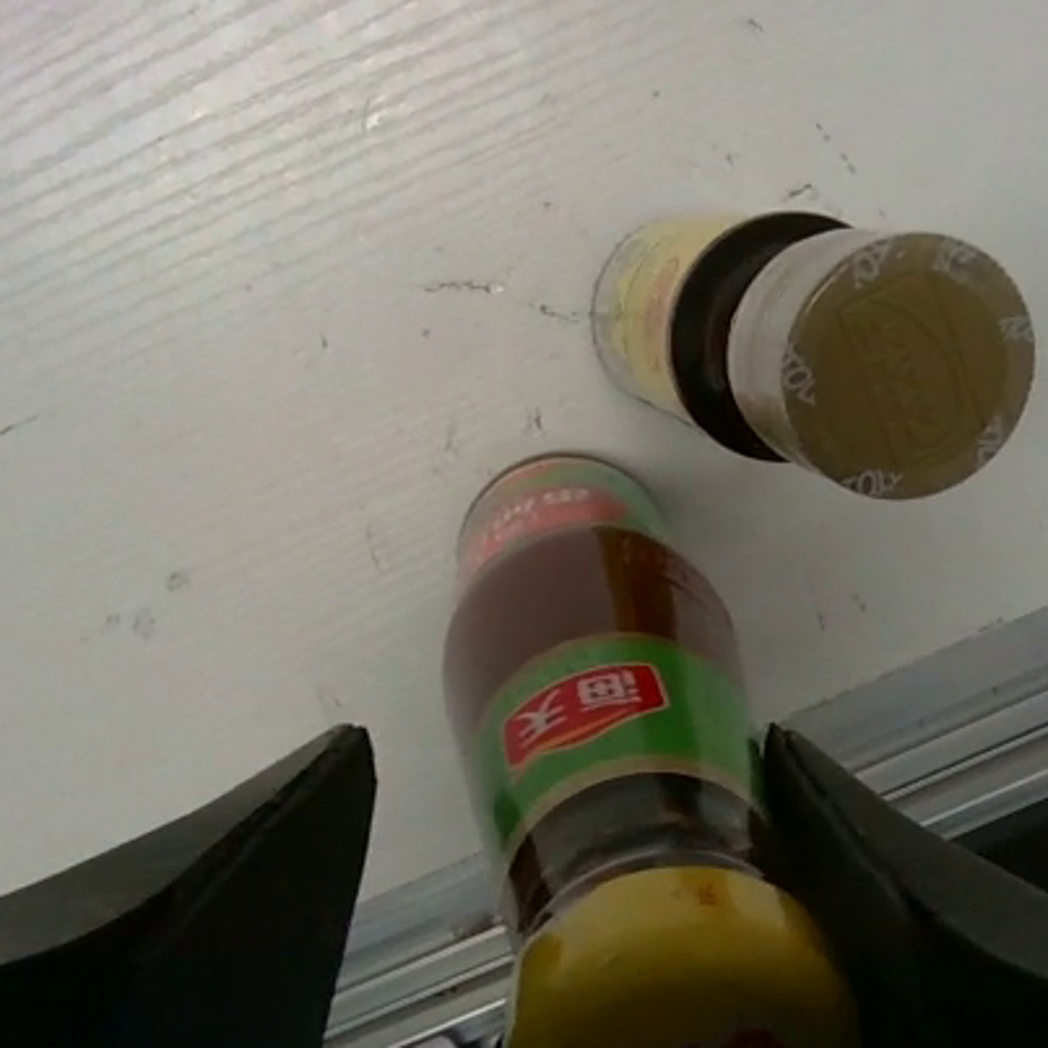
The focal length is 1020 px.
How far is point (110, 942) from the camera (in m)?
0.073
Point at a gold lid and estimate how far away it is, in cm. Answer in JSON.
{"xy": [895, 339], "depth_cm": 10.4}
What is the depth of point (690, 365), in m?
0.146
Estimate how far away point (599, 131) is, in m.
0.233
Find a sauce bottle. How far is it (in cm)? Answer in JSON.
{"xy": [680, 1041], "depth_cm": 8.7}
